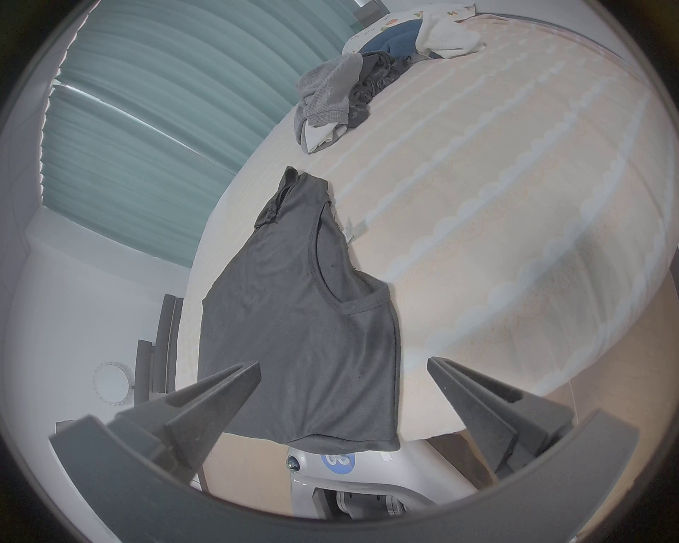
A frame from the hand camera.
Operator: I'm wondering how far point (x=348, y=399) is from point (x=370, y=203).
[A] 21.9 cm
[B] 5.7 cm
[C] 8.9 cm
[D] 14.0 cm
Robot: [A] 21.9 cm
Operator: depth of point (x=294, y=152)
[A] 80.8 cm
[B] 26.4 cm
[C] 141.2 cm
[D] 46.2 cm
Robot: [D] 46.2 cm
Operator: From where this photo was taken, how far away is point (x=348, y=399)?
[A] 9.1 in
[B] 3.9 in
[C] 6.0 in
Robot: [C] 6.0 in
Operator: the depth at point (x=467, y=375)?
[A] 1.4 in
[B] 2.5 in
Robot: [B] 2.5 in
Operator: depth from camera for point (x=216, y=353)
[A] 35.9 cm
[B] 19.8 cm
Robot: [A] 35.9 cm
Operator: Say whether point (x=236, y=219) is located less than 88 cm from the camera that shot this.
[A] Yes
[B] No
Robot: [A] Yes
